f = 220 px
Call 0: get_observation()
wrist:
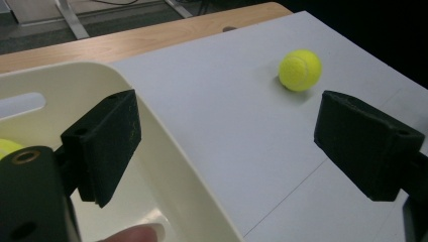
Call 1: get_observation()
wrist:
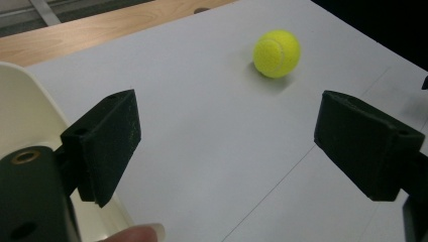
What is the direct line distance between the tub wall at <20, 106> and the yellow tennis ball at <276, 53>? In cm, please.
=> 27.9
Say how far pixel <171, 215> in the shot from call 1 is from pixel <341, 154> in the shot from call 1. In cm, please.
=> 16.3
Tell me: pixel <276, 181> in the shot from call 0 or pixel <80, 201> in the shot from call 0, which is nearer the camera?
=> pixel <80, 201> in the shot from call 0
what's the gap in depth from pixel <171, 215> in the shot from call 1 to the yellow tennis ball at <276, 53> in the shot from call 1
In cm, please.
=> 8.9
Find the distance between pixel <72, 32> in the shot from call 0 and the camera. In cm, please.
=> 141.3
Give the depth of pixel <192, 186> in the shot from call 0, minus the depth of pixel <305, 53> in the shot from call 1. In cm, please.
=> -22.9
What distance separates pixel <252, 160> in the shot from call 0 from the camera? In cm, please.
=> 27.3
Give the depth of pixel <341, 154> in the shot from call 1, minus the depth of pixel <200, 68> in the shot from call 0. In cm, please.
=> -27.8
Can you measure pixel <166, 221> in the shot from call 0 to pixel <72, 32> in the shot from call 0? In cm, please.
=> 163.3
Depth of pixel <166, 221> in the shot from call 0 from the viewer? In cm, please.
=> 21.0
